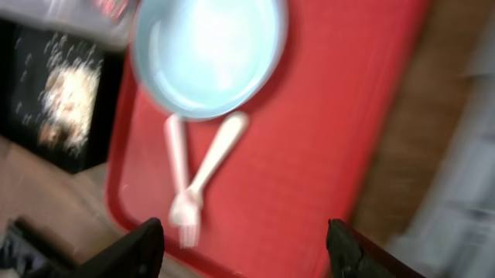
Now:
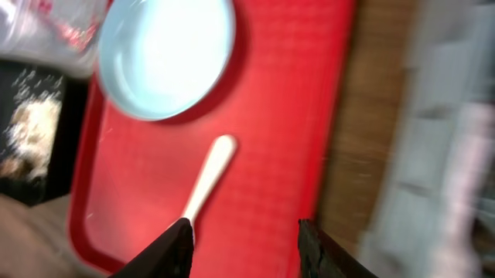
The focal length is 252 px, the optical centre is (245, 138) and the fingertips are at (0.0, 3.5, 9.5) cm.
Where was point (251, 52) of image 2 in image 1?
[300, 54]
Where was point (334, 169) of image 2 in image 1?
[376, 172]
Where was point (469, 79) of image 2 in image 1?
out of view
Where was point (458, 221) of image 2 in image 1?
out of view
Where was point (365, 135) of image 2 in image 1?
[417, 141]
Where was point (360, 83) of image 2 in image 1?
[419, 85]
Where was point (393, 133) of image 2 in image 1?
[449, 142]
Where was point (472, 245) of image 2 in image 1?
out of view
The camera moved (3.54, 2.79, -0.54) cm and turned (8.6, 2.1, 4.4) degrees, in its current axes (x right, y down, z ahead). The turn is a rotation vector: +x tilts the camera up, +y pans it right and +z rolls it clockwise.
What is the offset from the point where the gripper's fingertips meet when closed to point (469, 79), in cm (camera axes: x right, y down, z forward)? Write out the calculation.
Match in image 1: out of view, so can't triangulate
Estimated depth ~ 21.1 cm
Right of the camera ~ 19.0 cm
Down from the camera ~ -5.0 cm
From the fingertips = (right, down, depth) - fingertips = (19.0, -5.0, 21.1) - (0.0, 3.5, 9.5) = (19.0, -8.5, 11.6) cm
Between the fingers? no
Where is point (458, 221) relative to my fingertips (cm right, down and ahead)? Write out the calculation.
Match in image 1: out of view, so can't triangulate
Estimated depth ~ 20.1 cm
Right of the camera ~ 17.2 cm
Down from the camera ~ 6.7 cm
From the fingertips = (right, down, depth) - fingertips = (17.2, 6.7, 20.1) - (0.0, 3.5, 9.5) = (17.2, 3.2, 10.6) cm
Between the fingers? no
